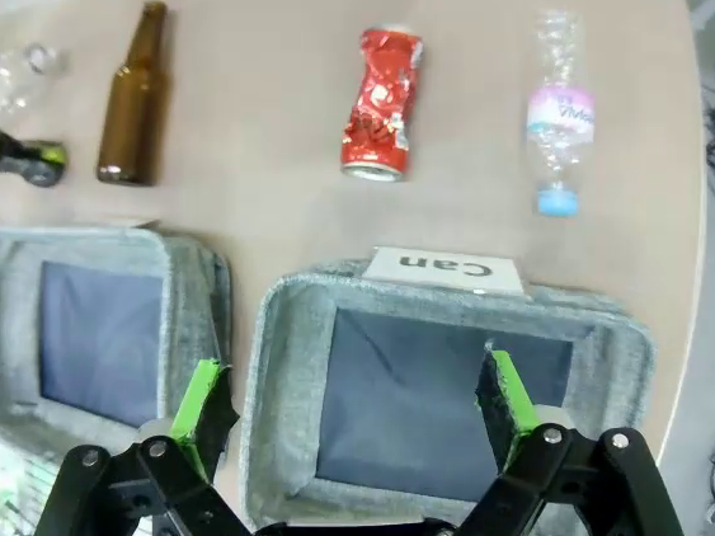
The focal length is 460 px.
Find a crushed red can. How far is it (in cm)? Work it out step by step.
Pixel: (374, 142)
Endpoints: (357, 100), (411, 107)
Span in pixels = sqrt((411 - 357)^2 + (107 - 100)^2) = 54 px
Real span ≈ 4.4 cm
Depth = focal length * real span / span in pixels = 460 * 4.4 / 54 = 37.5 cm
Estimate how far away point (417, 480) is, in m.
0.365
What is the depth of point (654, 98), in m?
0.335
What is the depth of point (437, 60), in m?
0.379
